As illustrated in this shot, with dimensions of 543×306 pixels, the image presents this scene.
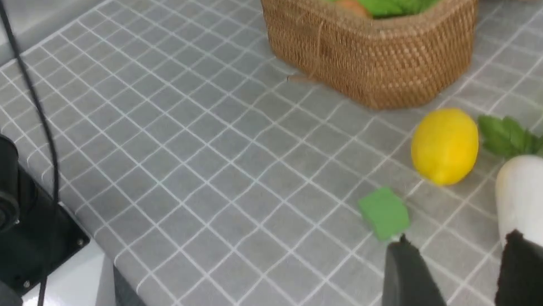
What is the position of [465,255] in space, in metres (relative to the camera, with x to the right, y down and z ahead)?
(0.181, 0.096, 0.480)

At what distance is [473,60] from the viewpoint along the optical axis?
64.5 centimetres

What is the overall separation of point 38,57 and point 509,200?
2.497 ft

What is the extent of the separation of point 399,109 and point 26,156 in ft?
1.668

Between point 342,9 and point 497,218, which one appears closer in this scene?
point 497,218

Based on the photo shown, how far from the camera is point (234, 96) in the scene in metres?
0.695

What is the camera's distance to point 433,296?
87 millimetres

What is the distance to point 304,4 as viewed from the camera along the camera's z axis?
1.945 feet

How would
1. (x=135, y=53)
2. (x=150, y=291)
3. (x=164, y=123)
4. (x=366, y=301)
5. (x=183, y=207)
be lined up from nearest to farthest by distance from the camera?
(x=366, y=301), (x=150, y=291), (x=183, y=207), (x=164, y=123), (x=135, y=53)

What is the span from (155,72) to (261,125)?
0.222 m

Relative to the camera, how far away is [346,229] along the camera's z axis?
524 mm

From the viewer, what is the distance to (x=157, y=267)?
0.542m

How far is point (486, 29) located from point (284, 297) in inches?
17.52

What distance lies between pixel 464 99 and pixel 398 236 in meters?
0.204

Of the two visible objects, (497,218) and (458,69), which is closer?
(497,218)

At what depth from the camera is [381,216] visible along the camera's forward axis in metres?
0.489

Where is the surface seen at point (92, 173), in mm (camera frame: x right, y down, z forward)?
(-233, 27, 656)

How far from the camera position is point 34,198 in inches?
21.26

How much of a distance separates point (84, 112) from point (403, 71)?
1.502ft

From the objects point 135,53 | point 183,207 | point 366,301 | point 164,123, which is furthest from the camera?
point 135,53

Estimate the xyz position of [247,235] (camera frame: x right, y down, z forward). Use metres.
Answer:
(-0.026, 0.088, 0.545)

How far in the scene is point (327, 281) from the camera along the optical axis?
491mm
